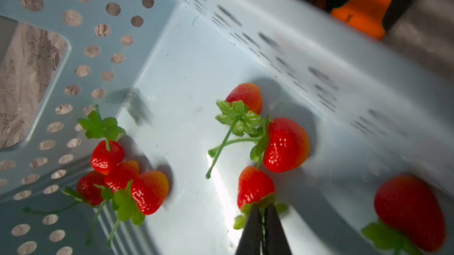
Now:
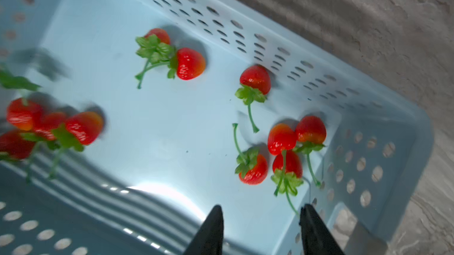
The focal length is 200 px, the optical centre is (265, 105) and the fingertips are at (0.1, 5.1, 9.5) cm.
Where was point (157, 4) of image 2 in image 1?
[255, 51]
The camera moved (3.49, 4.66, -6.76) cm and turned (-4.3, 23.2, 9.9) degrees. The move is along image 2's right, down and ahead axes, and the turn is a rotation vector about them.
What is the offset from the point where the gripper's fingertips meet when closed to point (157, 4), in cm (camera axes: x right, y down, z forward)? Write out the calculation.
In image 1: (255, 51)
Lens distortion: small, but non-square pixels can throw off triangulation
Depth by eye: about 15.9 cm
Right of the camera: about -8.6 cm
Down from the camera: about -7.5 cm
From the fingertips = (right, down, depth) - fingertips = (-8.6, -7.5, 15.9) - (0.1, 5.1, 9.5) = (-8.7, -12.6, 6.4) cm
Would closing now pinch that exact spot? no
